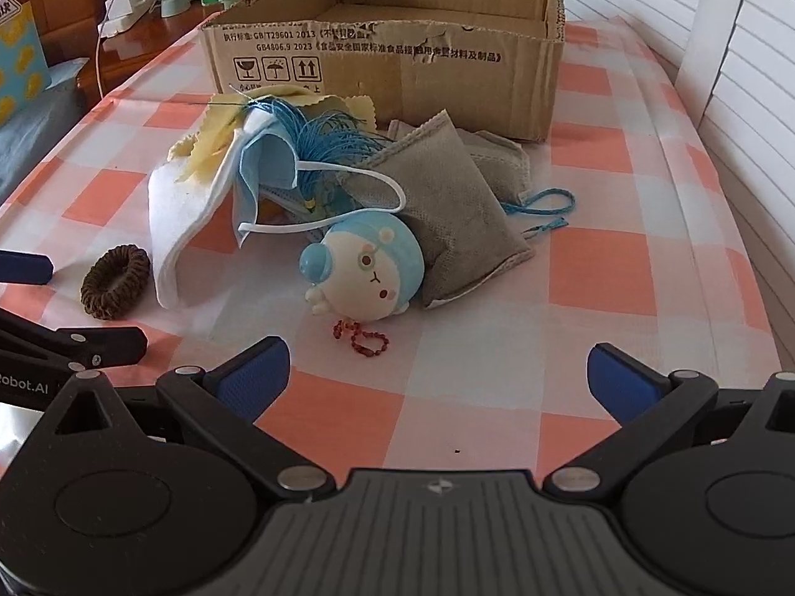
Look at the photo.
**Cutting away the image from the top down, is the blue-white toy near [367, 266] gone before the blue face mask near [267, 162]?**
No

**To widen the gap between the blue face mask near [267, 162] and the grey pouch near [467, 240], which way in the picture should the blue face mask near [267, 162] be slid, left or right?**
Left

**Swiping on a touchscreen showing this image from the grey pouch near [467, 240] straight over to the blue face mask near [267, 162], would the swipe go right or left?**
Left

